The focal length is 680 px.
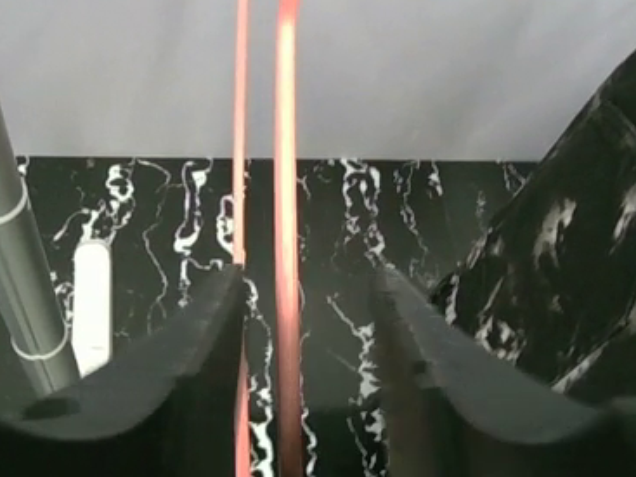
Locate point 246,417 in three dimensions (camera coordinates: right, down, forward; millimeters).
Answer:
(-56, 141, 546)

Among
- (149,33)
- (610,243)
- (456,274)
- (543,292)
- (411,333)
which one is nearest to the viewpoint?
(411,333)

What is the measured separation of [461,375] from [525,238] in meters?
0.311

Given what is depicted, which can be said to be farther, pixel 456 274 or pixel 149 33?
pixel 149 33

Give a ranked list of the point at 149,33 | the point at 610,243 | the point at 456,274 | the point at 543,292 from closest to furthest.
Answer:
the point at 610,243
the point at 543,292
the point at 456,274
the point at 149,33

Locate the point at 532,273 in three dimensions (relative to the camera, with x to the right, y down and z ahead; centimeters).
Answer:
(11.7, 1.9, 36.9)

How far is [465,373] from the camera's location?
91 millimetres

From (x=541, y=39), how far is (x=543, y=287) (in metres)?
0.303

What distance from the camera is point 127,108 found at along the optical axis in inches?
23.78

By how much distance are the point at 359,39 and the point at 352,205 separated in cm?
17.7

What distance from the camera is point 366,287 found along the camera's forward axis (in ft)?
2.059

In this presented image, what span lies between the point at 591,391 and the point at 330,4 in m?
0.362

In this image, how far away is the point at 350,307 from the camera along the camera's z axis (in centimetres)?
61.4

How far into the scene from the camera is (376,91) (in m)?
0.616

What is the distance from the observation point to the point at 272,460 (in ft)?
1.764

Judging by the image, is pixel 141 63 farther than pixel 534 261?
Yes

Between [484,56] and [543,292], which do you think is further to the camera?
[484,56]

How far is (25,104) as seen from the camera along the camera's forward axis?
0.590m

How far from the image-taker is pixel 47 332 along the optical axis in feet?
0.921

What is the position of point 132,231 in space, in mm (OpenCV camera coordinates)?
(-170, -7, 623)

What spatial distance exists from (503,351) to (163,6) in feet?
1.560

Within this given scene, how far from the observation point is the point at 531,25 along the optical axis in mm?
560

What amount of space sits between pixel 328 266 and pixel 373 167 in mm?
130
